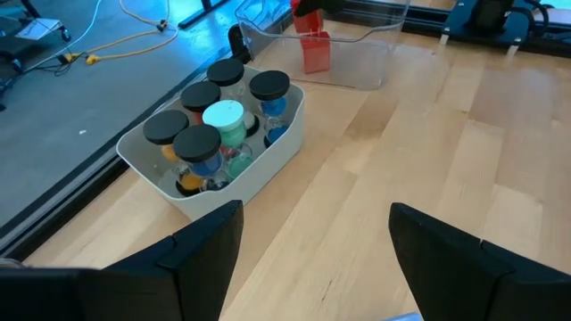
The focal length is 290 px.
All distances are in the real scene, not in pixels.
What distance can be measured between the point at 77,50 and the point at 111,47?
1.097 feet

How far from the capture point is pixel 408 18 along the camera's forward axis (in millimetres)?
562

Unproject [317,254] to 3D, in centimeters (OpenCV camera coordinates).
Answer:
(3.0, 9.5, 30.0)

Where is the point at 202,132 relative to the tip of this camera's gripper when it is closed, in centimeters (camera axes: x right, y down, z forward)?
(-9.4, -5.0, 17.6)

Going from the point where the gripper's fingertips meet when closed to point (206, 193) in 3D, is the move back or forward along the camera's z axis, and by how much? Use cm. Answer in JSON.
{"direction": "forward", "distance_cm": 16.1}

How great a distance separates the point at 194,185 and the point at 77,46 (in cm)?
311.0

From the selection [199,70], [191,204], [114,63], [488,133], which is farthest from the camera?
[114,63]

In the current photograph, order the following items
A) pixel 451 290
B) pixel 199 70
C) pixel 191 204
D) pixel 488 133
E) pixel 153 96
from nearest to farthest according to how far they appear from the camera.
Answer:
1. pixel 451 290
2. pixel 191 204
3. pixel 488 133
4. pixel 153 96
5. pixel 199 70

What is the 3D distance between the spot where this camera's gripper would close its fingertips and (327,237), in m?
0.213

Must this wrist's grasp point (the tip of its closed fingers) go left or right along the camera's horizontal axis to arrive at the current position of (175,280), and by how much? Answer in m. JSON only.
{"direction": "left", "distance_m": 0.033}

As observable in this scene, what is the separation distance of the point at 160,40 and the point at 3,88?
124.2 cm

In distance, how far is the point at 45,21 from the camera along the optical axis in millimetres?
2663

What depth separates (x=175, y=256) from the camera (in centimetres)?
6.3

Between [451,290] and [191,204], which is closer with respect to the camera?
[451,290]

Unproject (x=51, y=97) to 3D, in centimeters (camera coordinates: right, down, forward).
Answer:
(-177.7, -49.3, 214.2)

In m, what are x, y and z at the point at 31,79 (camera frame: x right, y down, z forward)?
(-2.097, -0.683, 2.336)

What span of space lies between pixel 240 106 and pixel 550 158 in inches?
14.67

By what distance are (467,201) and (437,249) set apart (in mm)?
293

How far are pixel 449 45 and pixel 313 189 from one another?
1.299 ft

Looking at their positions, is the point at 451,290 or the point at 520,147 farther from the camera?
the point at 520,147

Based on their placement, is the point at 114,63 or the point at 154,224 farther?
the point at 114,63

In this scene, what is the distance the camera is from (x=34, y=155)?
1.741m

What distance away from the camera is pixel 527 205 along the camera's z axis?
30.9 centimetres

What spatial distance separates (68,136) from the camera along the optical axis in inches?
71.73

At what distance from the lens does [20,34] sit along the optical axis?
2558 mm

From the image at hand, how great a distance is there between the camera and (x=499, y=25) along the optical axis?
484 mm

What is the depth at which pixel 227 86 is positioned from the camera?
34.9 centimetres
